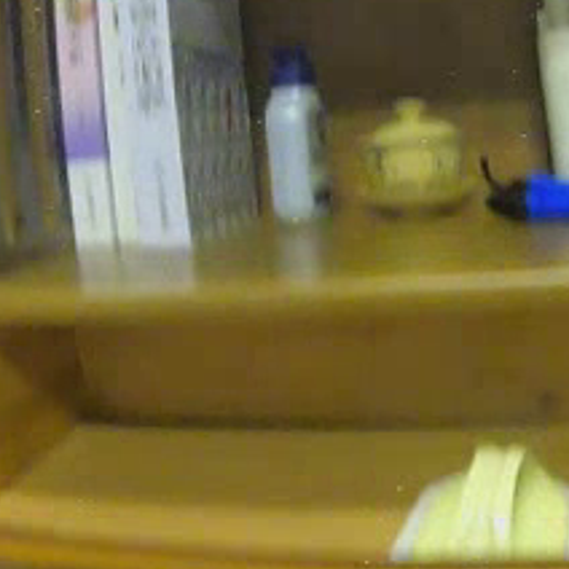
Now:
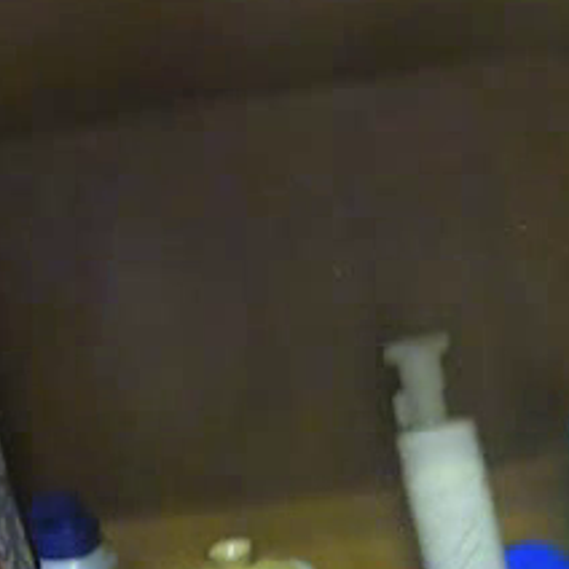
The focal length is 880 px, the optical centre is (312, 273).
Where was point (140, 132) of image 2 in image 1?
out of view
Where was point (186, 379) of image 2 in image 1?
[385, 14]
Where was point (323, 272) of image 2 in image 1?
out of view
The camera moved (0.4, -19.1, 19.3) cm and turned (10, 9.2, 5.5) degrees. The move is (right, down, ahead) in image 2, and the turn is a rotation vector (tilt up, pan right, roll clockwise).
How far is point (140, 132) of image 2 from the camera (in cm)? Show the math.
Same point in image 1: out of view, so can't triangulate
Depth ~ 51.9 cm
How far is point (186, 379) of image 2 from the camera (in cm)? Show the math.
Same point in image 1: (385, 14)
Lens distortion: too large to triangulate
Depth ~ 52.0 cm
